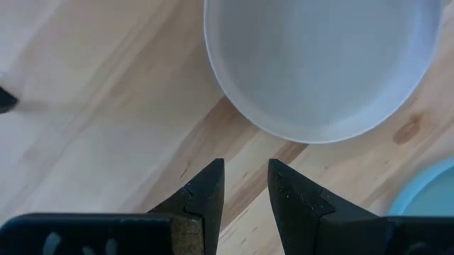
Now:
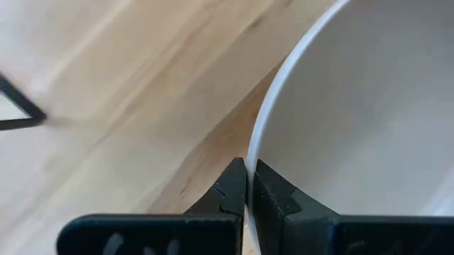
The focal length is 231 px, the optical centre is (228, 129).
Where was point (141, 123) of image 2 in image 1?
[131, 104]
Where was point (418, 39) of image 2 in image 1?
out of view
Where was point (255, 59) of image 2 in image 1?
[258, 26]
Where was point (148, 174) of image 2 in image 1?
[143, 159]
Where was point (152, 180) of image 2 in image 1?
[148, 165]
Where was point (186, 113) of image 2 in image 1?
[181, 92]
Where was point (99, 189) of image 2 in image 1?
[91, 177]
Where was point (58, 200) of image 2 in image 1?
[46, 191]
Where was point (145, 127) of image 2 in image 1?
[135, 109]
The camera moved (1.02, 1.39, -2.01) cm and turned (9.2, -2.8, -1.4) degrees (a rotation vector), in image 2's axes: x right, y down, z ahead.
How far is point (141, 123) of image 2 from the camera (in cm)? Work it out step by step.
Match in image 1: (131, 104)
Lens distortion: small
With the camera's turn undone = (131, 104) rotated by (-9.2, 2.8, 1.4) degrees = (145, 139)
Disparity in y = 139 - 123 = 16 px
Pixels from centre = 139 - 129 = 10 px
Depth = (focal length * move down - pixels from centre * move ahead) / disparity = (231 * 1.39 - 10 * (-2.01)) / 16 = (321.09 - (-20.1)) / 16 = 341.19 / 16 = 21.3 cm
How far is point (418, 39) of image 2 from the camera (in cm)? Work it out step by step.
Match in image 1: out of view, so can't triangulate
Depth ~ 11.3 cm
